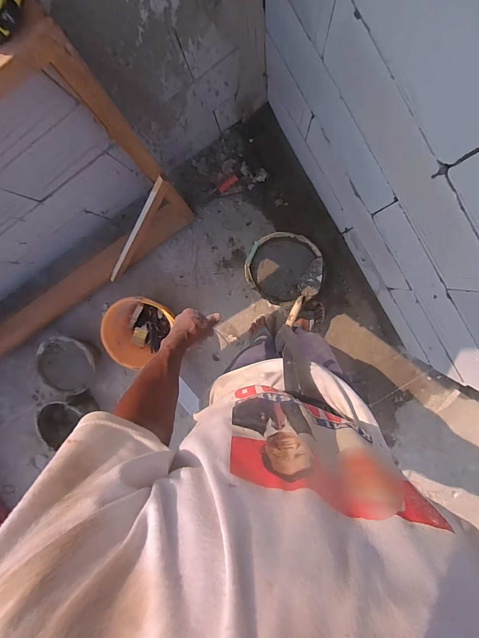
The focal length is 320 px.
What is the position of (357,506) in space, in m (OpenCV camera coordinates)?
(0.095, 0.152, 0.250)

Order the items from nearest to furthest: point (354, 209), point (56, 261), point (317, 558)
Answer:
point (317, 558) < point (354, 209) < point (56, 261)

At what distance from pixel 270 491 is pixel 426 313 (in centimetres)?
89.1

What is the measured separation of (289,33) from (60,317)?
1328 millimetres

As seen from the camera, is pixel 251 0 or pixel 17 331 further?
pixel 17 331

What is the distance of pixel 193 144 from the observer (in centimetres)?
116.9

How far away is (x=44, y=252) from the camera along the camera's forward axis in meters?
1.314

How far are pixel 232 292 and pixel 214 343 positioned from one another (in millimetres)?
245

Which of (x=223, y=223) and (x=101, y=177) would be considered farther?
(x=223, y=223)

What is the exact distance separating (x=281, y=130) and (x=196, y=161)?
35.3 cm

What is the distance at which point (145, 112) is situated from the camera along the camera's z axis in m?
0.938

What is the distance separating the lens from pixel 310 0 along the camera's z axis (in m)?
0.606

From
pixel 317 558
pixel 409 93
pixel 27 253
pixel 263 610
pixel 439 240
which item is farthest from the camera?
pixel 27 253

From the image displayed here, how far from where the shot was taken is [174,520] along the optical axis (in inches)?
8.12

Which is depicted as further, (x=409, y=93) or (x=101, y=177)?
(x=101, y=177)

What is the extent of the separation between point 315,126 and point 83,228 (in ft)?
3.103

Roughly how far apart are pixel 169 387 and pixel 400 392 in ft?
3.997

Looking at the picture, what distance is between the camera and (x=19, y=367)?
1462 millimetres

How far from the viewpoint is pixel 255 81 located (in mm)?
1062

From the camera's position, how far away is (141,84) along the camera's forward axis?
0.845m

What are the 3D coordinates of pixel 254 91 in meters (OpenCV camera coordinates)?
(0.054, -0.787, 1.102)

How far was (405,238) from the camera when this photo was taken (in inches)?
31.47

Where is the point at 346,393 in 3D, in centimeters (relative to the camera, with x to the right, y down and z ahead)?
(17.0, 11.8, 49.4)
